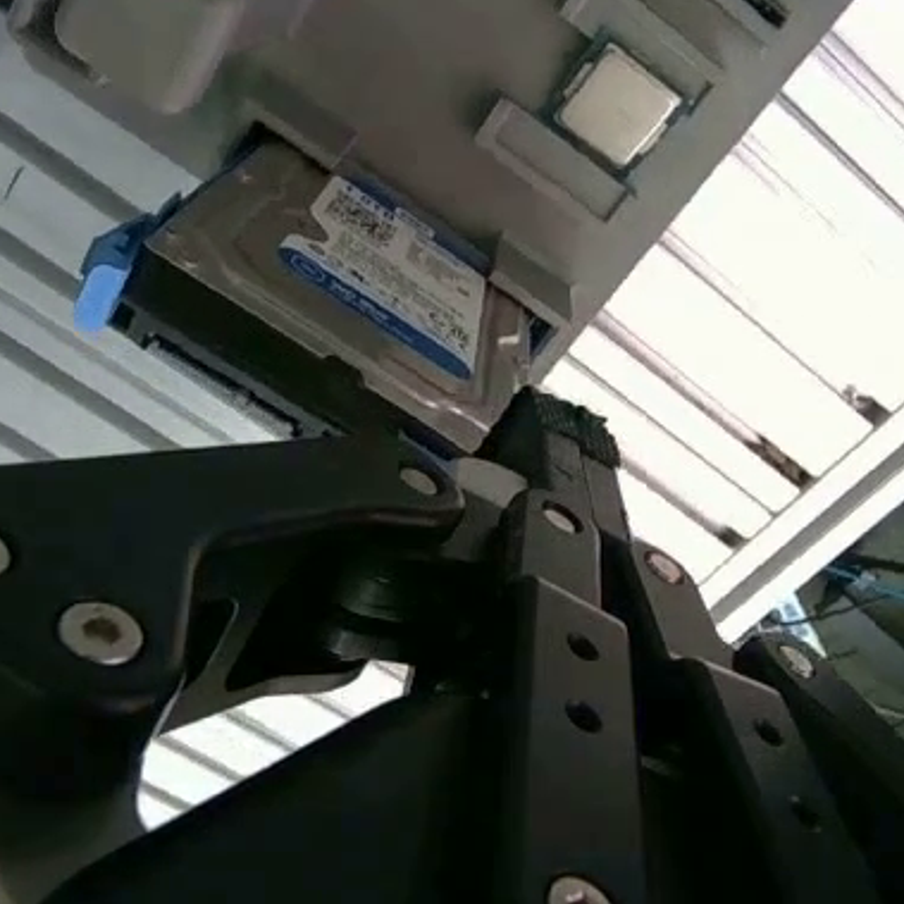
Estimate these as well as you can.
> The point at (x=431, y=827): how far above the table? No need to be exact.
30 centimetres
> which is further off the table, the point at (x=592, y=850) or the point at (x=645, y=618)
the point at (x=592, y=850)
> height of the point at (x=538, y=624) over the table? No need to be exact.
28 centimetres
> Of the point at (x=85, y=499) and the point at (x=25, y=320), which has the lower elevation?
the point at (x=25, y=320)
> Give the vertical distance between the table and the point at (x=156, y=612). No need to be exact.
29 centimetres
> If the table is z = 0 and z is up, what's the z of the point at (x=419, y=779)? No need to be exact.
30 centimetres
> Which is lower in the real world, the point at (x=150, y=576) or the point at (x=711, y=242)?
the point at (x=711, y=242)
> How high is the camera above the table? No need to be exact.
35 centimetres
